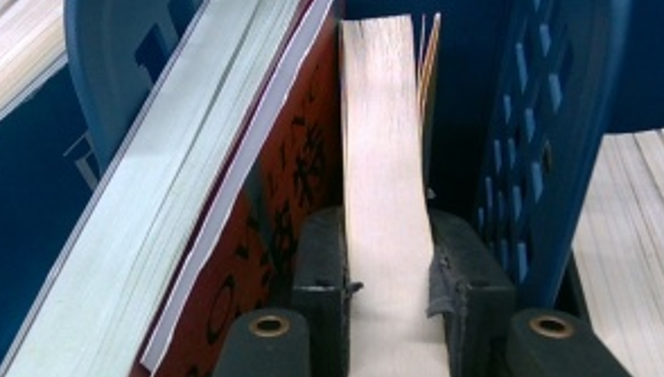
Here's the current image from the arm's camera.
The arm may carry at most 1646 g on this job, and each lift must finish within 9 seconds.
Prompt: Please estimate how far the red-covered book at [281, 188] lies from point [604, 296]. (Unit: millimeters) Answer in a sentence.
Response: As the crow flies, the red-covered book at [281, 188] to point [604, 296] is 70 mm.

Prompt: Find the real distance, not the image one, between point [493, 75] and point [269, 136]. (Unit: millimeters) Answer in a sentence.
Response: Point [493, 75] and point [269, 136] are 102 mm apart.

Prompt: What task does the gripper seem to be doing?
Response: Grasping a book

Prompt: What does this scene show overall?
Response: A black gripper reaches down around a thin book with cream-coloured page edges. A thicker book with a red cover leans on its left, and blue dividers with cut-out holes stand on either side. More page edges are visible at the far left and right.

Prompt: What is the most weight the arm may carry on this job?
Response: 1646 g

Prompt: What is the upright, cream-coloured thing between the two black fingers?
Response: A book

